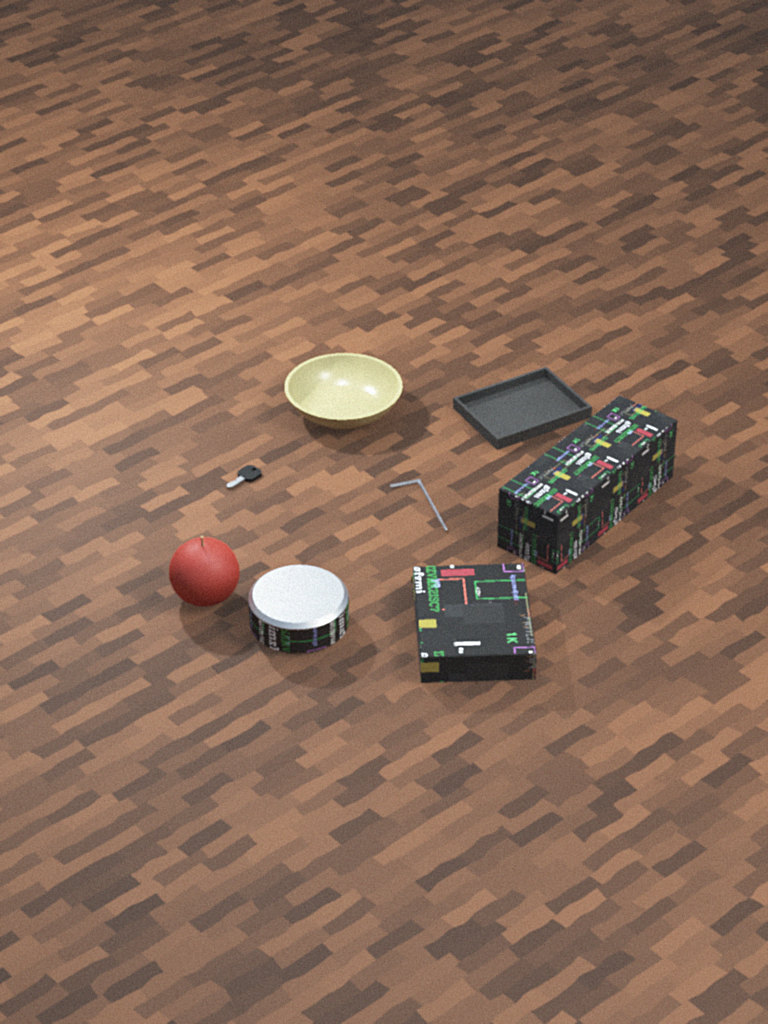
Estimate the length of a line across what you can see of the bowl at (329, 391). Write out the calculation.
True size ≈ 11.1 cm
Edges: (285, 391), (401, 391)
Size in the image = 401 − 285 = 116 px
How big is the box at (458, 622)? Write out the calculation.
True size ≈ 9.6 cm
Edges: (416, 624), (531, 621)
Size in the image = √((531 − 416)² + (624 − 621)²) = 115 px
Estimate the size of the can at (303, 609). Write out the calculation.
True size ≈ 8.3 cm
Edges: (249, 609), (348, 609)
Size in the image = 348 − 249 = 99 px
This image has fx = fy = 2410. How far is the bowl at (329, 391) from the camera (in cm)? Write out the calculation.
Depth = focal length × true size ÷ size in the image = 2410 × 11.1 ÷ 116 = 230.6 cm
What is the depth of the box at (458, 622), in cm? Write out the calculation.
Depth = focal length × true size ÷ size in the image = 2410 × 9.6 ÷ 115 = 201.2 cm
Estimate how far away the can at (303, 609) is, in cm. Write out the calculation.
Depth = focal length × true size ÷ size in the image = 2410 × 8.3 ÷ 99 = 202.1 cm
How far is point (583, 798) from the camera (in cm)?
189.1
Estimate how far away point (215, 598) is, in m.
2.058
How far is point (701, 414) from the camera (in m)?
2.310
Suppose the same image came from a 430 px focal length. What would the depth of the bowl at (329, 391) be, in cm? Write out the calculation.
Depth = focal length × true size ÷ size in the image = 430 × 11.1 ÷ 116 = 41.1 cm
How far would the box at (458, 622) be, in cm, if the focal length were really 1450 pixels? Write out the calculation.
Depth = focal length × true size ÷ size in the image = 1450 × 9.6 ÷ 115 = 121.0 cm
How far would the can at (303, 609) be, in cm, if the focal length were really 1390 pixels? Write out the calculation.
Depth = focal length × true size ÷ size in the image = 1390 × 8.3 ÷ 99 = 116.5 cm
